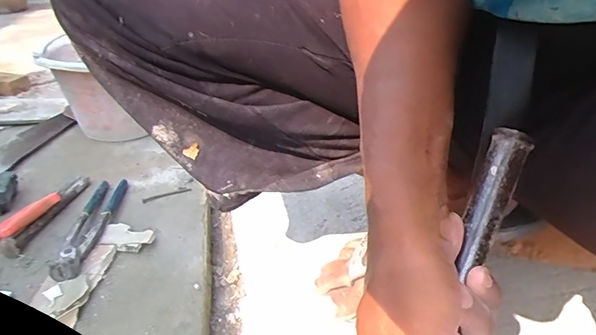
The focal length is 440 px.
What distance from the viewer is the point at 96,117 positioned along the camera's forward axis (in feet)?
2.54

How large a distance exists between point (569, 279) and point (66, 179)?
2.232 feet

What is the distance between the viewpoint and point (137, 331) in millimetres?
442

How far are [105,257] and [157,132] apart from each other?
23.2cm

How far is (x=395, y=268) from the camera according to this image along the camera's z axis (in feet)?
0.74

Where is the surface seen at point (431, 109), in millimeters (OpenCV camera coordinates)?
(74, -32, 245)

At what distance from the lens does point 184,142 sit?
384 mm

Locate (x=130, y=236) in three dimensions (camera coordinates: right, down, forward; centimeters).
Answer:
(-21.5, 8.8, 56.4)

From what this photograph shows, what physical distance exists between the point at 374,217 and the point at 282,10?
155 mm

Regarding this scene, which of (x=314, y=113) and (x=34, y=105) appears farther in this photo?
(x=34, y=105)

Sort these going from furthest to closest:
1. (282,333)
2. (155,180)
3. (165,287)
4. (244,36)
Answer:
1. (155,180)
2. (165,287)
3. (282,333)
4. (244,36)

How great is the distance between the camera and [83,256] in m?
0.52

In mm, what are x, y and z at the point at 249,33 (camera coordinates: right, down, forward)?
(-32, -89, 293)

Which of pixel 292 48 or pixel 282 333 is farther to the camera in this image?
pixel 282 333

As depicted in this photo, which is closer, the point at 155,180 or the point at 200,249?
the point at 200,249

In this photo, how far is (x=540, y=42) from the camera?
252 millimetres

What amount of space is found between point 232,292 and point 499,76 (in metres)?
0.40

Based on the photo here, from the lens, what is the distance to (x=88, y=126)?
786 millimetres

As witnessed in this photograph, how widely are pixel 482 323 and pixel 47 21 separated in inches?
68.12

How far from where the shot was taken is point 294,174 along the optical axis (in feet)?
1.30

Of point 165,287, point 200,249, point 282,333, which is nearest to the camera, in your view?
point 282,333

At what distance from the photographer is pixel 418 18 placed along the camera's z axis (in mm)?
252
